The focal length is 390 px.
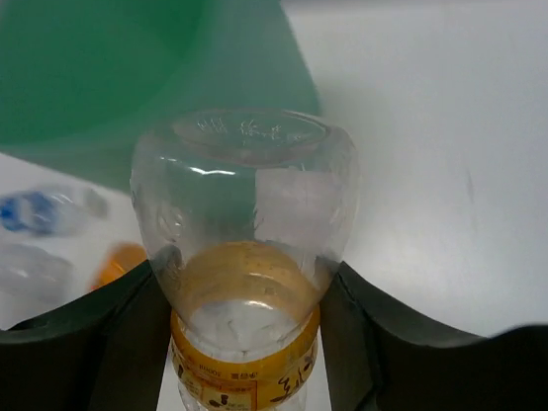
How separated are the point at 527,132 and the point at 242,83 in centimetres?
28.6

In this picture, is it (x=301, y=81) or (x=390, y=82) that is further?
(x=390, y=82)

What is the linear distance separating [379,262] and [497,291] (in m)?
0.105

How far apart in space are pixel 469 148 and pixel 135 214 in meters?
0.410

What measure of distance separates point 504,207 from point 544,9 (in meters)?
0.212

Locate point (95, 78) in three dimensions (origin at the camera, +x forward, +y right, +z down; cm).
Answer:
(37.6, -17.5, -12.5)

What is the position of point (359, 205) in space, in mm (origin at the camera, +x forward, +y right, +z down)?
(411, 90, 1)

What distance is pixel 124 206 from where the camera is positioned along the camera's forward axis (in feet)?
1.737

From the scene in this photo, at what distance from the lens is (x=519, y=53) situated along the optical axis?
39.4 centimetres

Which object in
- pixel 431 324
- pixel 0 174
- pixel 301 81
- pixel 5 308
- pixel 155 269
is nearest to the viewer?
pixel 431 324

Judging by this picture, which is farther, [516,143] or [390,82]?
[390,82]

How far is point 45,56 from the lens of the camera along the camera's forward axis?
327 millimetres

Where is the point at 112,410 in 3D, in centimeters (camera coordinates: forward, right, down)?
(7.9, -3.4, 4.3)

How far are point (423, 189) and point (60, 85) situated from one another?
35.6 cm

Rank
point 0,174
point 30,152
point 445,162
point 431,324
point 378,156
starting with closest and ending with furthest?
point 431,324 → point 30,152 → point 445,162 → point 378,156 → point 0,174

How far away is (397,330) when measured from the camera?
2.83 inches

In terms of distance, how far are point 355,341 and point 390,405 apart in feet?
0.069

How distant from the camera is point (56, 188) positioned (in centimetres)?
51.2

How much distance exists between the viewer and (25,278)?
1.845 ft

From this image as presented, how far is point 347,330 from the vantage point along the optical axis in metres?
0.093

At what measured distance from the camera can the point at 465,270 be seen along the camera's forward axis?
36.0 centimetres

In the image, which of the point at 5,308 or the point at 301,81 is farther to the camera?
the point at 5,308

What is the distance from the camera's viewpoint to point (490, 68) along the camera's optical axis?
401 mm
